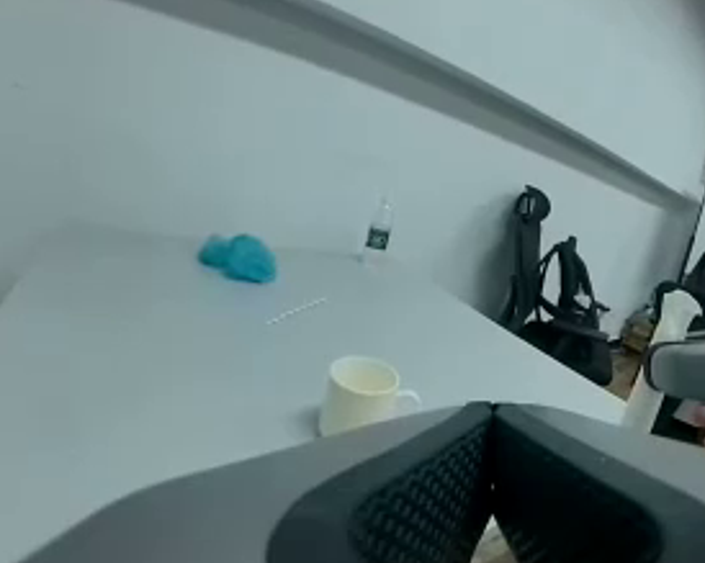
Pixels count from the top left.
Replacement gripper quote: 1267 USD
Q1. Say the depth of the cup near (358, 394). Answer in feet. Reply in plain English.
A1. From the lens, the cup near (358, 394) is about 1.4 feet away.

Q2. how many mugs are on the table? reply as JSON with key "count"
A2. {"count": 1}

Q3. How far is the spot at pixel (310, 232) from where the picture was taken in feet? Reply in plain English.
A3. Relative to the camera, the spot at pixel (310, 232) sits at a depth of 4.6 feet.

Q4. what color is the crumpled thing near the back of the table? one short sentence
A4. The crumpled thing is teal blue.

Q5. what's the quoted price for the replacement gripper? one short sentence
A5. The replacement gripper is quoted at 1267 USD.

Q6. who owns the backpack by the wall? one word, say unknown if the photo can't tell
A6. Unknown

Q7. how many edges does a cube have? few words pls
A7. 12 edges

Q8. The spot at pixel (443, 62) or the spot at pixel (557, 194): which one is farther away from the camera? Reply in plain English.
A8. Comparing the spot at pixel (557, 194) and the spot at pixel (443, 62), the more distant object is the spot at pixel (557, 194).

